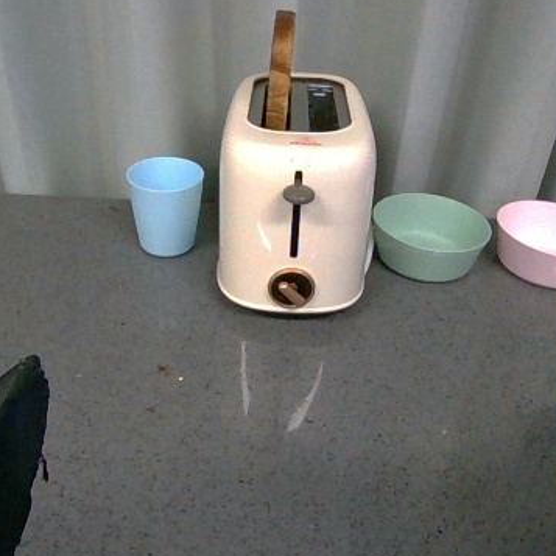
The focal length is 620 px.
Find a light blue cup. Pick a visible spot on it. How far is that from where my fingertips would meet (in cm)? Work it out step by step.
Where the fingertips would meet: at (299, 380), depth ≈ 10.2 cm
Light blue cup: at (164, 201), depth ≈ 60.2 cm
Forward = object depth - fingertip depth = 60.2 - 10.2 = 50.0 cm
Right of the fingertips ≈ -8.7 cm
Down from the fingertips ≈ -6.7 cm
Distance = √(forward² + right² + down²) = √(50.0² + (-8.7)² + (-6.7)²) = 51.2 cm
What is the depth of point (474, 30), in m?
0.635
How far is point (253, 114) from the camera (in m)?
0.547
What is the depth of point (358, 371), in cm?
50.7
